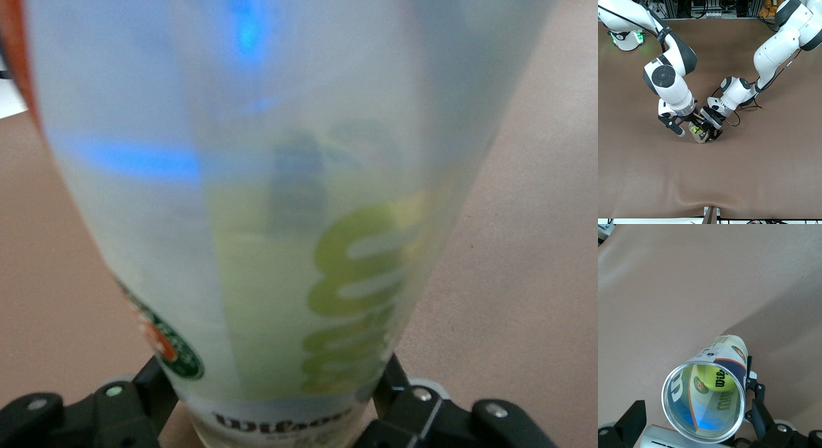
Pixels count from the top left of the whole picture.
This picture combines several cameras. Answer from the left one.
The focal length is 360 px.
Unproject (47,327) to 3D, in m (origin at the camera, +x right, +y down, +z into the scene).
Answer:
(-0.137, 0.053, 0.193)

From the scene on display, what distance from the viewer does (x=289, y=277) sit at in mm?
63

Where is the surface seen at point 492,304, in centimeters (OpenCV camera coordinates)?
(11.2, 4.5, 21.3)

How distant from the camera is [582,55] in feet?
1.680

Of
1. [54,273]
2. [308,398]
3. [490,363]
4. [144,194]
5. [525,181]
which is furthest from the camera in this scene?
[525,181]

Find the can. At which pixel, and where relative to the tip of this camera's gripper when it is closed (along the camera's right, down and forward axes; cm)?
(280,233), offset (0.7, -6.1, -10.4)

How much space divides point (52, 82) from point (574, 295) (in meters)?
0.270

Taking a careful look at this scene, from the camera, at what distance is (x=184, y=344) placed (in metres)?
0.080

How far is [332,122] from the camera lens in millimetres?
66

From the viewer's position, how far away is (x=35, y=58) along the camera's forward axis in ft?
0.199

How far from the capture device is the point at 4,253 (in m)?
0.227

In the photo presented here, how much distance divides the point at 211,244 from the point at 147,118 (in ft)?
0.079

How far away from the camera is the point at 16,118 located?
0.338m

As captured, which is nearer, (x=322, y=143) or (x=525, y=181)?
(x=322, y=143)

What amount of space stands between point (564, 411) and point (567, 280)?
8.9 cm

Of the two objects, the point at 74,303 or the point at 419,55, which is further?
the point at 74,303

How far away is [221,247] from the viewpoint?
0.060 metres

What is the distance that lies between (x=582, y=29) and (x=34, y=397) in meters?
0.820
